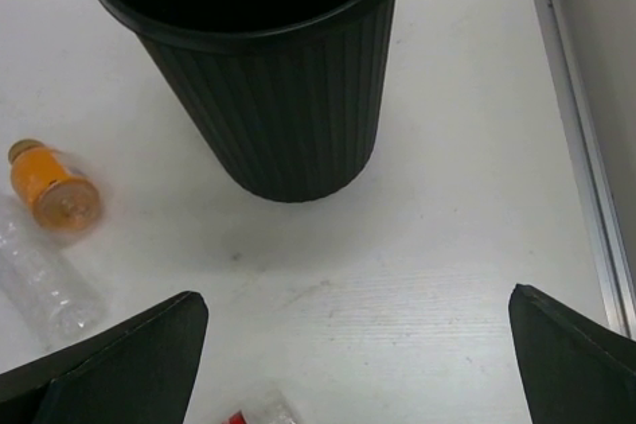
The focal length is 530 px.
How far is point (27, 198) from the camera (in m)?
0.510
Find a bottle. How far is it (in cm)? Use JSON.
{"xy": [59, 197], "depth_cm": 51.4}
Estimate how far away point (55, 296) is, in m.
0.533
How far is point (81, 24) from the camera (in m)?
0.683
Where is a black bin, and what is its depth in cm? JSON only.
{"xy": [257, 6], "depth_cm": 53.9}
